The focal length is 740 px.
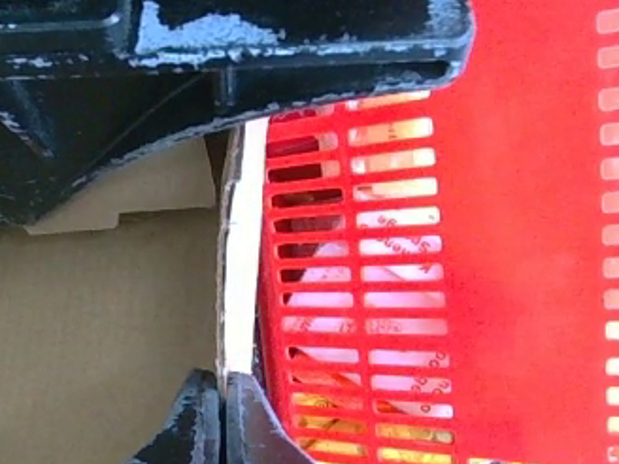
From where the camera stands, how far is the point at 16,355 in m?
0.205

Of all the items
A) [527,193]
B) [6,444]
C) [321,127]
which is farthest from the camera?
[321,127]

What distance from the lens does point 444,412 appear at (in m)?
0.412

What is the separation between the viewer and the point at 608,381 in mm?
371

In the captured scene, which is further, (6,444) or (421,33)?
(6,444)

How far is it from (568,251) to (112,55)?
30.3cm

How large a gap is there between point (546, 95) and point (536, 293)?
0.095 m

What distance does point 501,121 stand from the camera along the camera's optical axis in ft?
1.208

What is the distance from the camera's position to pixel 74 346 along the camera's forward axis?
0.205m

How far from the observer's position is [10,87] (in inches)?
5.14

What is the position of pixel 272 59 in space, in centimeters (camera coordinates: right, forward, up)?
(-0.6, 11.0, 2.5)

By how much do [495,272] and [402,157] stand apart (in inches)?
2.93

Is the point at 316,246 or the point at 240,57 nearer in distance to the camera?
the point at 240,57

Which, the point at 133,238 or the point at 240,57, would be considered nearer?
the point at 240,57

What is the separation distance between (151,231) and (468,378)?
0.238 metres

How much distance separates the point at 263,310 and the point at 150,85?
307 millimetres

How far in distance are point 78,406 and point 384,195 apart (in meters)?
0.236

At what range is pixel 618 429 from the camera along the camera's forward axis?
1.230 feet

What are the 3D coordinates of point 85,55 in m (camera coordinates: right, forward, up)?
(-0.033, 0.108, 0.026)

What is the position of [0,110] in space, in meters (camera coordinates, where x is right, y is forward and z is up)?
(-0.056, 0.131, 0.022)

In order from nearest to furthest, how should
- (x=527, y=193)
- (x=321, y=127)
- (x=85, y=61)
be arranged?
1. (x=85, y=61)
2. (x=527, y=193)
3. (x=321, y=127)

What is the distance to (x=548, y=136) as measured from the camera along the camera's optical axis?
1.189ft

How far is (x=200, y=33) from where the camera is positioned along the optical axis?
0.109 metres
